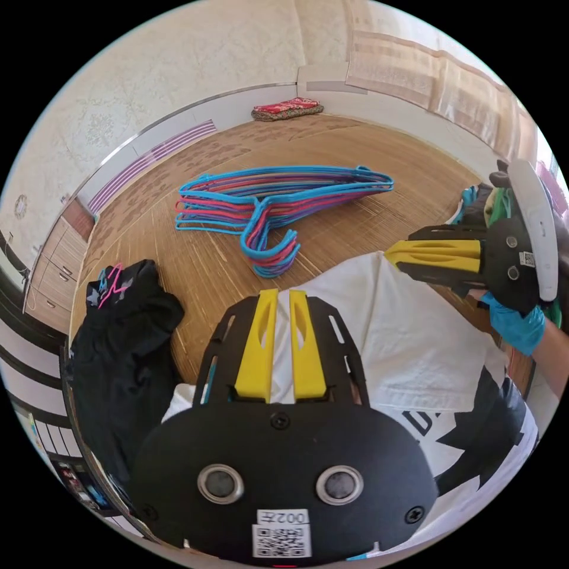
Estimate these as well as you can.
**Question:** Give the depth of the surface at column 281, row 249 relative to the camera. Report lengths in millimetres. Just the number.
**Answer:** 202

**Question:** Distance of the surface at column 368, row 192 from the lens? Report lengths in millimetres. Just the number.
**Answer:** 272

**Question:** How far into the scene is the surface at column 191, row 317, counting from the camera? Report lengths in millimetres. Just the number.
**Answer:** 260

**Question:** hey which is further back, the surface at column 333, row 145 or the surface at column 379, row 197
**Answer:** surface at column 333, row 145

